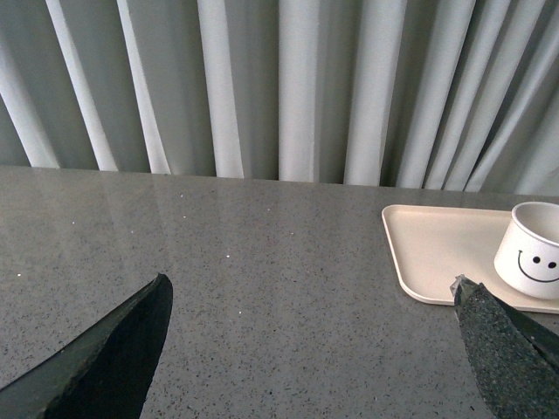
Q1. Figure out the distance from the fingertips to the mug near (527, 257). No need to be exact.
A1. 41 cm

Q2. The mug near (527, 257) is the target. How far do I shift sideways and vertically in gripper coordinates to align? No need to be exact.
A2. right by 28 cm / down by 17 cm

